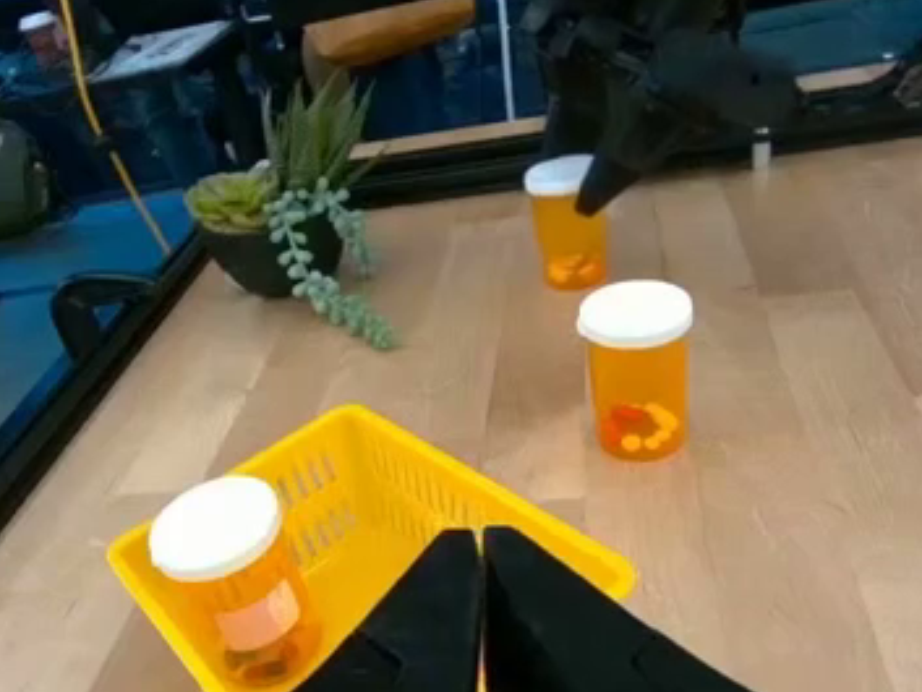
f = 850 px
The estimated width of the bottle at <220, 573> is 1.5 inches.
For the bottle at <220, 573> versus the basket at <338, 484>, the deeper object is the basket.
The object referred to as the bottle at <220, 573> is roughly 2.9 inches long.
